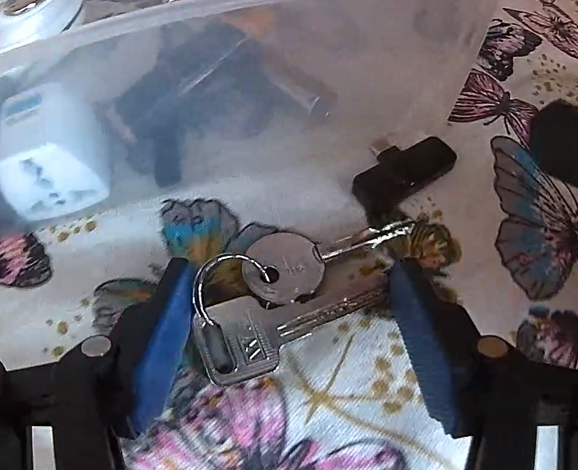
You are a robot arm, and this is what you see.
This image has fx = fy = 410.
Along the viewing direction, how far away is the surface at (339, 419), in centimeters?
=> 10.8 centimeters.
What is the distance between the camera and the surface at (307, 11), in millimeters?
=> 87 millimeters.
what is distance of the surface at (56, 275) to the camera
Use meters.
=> 0.123 meters.
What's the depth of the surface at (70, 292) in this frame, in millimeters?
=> 121 millimeters.
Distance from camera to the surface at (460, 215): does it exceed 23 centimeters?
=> No.
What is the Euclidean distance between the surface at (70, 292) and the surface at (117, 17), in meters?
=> 0.089 meters.
